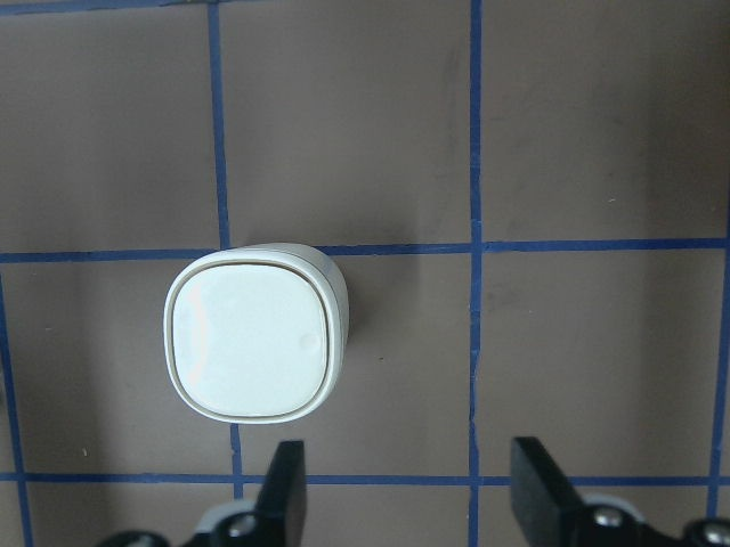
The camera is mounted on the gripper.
1. How much distance separates the camera from the point at <65, 527>? (Unit: centimeters) Just the number.
56.9
2. So how far is the point at <532, 302> from the point at <373, 234>? (Unit: centimeters) Just the number.
16.5
3. Can you estimate how far the point at <457, 359> is from the point at <432, 234>? (Unit: centimeters) Just the number.
12.6
4. At what distance from the camera does the point at <457, 359> appear? (Unit: centimeters) Just the number.
51.7
5. What is the direct line distance between the point at <614, 362> and the point at <65, 527>? (Unit: centimeters) Just the number.
60.1
6. How far off is the point at <345, 84> from whoever took this picture? (Unit: centimeters) Just the number.
48.4
7. Find the distance between the point at <432, 234> and the camera. (Unit: centimeters) Just the number.
50.1
8. Report the depth value at the point at <373, 234>. (Unit: centimeters) Just the number.
50.4
